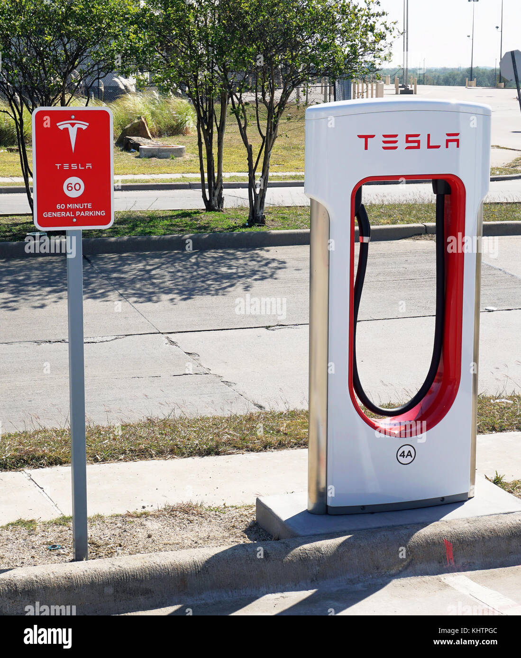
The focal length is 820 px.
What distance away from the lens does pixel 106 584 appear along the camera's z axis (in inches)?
139

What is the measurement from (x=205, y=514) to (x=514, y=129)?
3117cm

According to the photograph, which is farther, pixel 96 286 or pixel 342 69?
pixel 342 69

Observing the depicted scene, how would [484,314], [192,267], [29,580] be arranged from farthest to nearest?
1. [192,267]
2. [484,314]
3. [29,580]

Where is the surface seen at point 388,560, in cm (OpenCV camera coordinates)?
(61, 110, 390)

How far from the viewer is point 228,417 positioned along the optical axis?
5805 mm

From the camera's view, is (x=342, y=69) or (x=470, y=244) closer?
(x=470, y=244)

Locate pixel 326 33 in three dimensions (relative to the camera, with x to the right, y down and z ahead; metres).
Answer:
(0.94, -4.21, 11.69)

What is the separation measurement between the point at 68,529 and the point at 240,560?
967 millimetres

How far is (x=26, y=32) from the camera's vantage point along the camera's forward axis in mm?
11023

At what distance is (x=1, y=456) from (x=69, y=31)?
7.82 metres

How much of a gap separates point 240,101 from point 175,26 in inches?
54.8

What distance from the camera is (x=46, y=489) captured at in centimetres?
463

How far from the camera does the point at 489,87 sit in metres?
77.2

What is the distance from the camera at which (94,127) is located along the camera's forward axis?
3.50m

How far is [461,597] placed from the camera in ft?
12.2

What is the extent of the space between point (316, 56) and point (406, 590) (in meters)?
9.38

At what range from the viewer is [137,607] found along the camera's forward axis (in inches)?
141

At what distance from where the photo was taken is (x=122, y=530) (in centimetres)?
414

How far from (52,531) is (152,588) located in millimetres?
782

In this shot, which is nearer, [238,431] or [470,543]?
[470,543]

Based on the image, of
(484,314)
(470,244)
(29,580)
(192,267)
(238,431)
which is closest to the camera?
(29,580)

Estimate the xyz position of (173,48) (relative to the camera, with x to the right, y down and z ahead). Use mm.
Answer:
(-1296, -4174, 12219)
